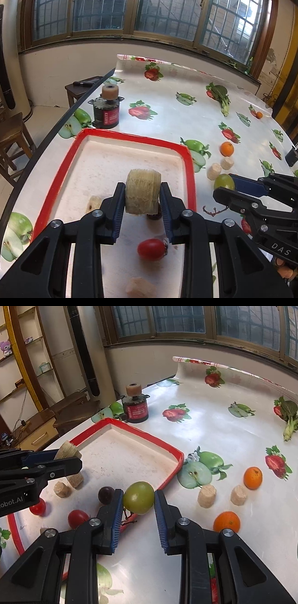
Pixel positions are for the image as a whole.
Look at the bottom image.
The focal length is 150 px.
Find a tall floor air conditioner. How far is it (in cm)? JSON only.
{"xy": [85, 346], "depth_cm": 131.7}
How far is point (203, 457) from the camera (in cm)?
25.1
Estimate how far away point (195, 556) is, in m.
0.052
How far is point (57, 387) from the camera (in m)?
1.688
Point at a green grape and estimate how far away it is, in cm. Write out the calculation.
Position in the image: (139, 497)
Opposite edges: (135, 513), (143, 481)
Span in the image = √((143 − 135)² + (513 − 481)²) = 33 px
Real span ≈ 2.7 cm
Distance = focal length × real span / span in the image = 150 × 2.7 / 33 = 12.3 cm
